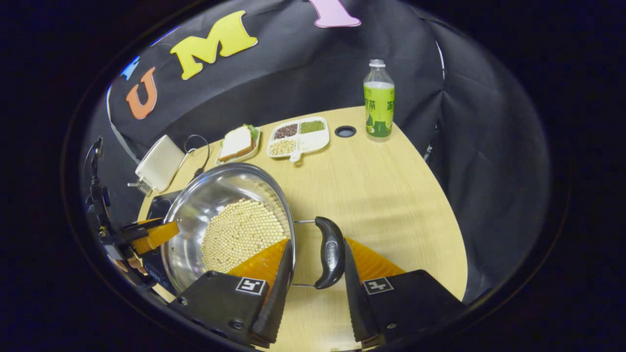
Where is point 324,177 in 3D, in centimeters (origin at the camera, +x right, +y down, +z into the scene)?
(2.0, -0.6, 31.0)

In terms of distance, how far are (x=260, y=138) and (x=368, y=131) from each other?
33.1cm

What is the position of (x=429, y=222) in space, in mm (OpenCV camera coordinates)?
(189, 79, 198)

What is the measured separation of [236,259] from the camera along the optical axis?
7.75 inches

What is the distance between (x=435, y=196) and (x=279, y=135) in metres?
0.422

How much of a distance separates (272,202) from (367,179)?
17.6cm

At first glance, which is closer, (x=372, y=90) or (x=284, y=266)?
(x=284, y=266)

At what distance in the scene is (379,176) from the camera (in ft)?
0.920

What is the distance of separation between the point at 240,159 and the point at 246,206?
204 millimetres

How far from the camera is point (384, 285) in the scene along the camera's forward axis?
0.060 m

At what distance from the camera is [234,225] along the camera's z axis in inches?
9.49

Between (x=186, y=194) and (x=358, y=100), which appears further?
(x=358, y=100)

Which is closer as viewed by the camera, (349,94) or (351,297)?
(351,297)

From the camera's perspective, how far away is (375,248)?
0.200 m

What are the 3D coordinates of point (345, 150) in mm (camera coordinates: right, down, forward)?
(71, -76, 347)

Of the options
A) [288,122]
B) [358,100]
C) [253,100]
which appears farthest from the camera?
[358,100]

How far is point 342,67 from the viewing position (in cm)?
45.2

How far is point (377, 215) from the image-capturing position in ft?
0.766

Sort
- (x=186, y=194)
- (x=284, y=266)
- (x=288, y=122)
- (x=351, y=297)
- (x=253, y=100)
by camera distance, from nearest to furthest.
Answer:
(x=351, y=297), (x=284, y=266), (x=186, y=194), (x=288, y=122), (x=253, y=100)

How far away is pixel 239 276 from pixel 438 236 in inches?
10.65

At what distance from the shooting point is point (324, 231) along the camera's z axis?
13.5 cm

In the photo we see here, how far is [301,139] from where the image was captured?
1.274 feet

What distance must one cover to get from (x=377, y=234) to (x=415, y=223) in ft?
0.226
